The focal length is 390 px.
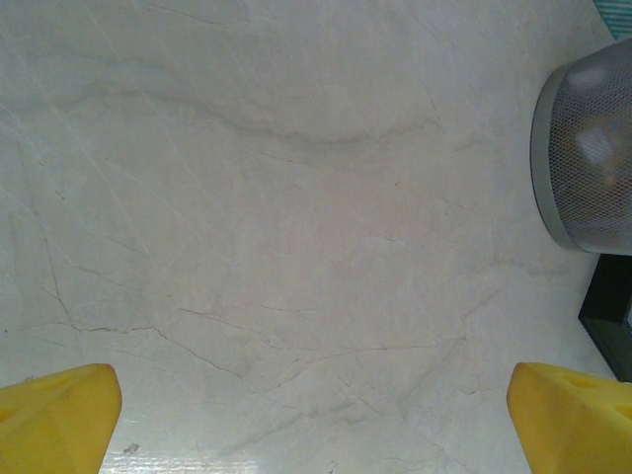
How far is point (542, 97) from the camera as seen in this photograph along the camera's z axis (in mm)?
393

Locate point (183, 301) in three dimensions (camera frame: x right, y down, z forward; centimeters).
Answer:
(-6.7, 3.3, 20.4)

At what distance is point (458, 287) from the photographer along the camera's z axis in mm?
332

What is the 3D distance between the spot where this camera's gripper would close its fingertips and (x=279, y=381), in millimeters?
156

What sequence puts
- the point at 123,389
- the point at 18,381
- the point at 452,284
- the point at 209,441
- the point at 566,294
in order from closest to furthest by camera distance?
the point at 18,381, the point at 123,389, the point at 209,441, the point at 452,284, the point at 566,294

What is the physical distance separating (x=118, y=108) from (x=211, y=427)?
17.4 cm

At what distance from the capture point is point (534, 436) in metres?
0.084

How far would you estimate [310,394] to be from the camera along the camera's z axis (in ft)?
0.823

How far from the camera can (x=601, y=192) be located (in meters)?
0.341

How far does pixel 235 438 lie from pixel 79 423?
165 mm

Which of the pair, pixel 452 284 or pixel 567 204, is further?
pixel 567 204

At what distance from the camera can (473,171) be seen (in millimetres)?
338

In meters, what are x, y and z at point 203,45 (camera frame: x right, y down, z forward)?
(-0.057, -0.103, 0.205)

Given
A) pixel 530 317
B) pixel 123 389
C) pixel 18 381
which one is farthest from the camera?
pixel 530 317

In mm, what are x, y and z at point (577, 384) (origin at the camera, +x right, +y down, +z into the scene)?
(54, 30, 78)

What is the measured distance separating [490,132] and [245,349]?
286 millimetres

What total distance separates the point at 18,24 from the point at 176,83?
0.216 ft

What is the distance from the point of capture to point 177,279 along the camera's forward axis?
20.2 centimetres

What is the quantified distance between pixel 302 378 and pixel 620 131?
33.3 centimetres

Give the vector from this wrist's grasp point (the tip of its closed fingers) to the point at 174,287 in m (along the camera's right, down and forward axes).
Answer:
(-0.072, -0.009, 0.108)

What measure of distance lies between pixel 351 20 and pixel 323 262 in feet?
0.536

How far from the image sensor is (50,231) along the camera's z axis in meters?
0.171

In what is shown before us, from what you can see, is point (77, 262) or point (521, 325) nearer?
point (77, 262)

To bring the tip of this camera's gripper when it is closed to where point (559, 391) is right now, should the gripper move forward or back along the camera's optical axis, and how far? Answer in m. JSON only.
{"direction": "back", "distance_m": 0.017}

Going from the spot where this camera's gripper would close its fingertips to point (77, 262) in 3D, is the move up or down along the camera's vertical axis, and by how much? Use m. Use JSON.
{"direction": "up", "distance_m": 0.024}

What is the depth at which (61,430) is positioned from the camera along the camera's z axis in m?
0.073

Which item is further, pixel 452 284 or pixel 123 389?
pixel 452 284
